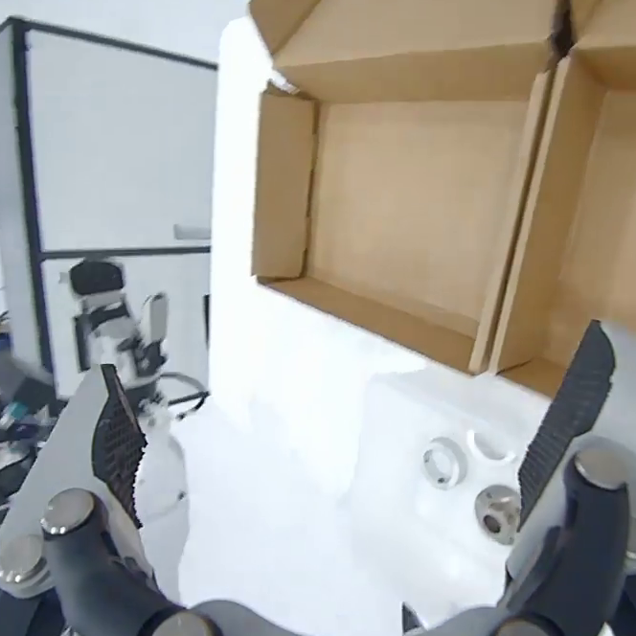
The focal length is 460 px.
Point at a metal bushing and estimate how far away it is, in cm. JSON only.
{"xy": [499, 511], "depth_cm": 40.5}
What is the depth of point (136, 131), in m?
0.801
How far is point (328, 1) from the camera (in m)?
0.469
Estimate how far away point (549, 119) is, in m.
0.279
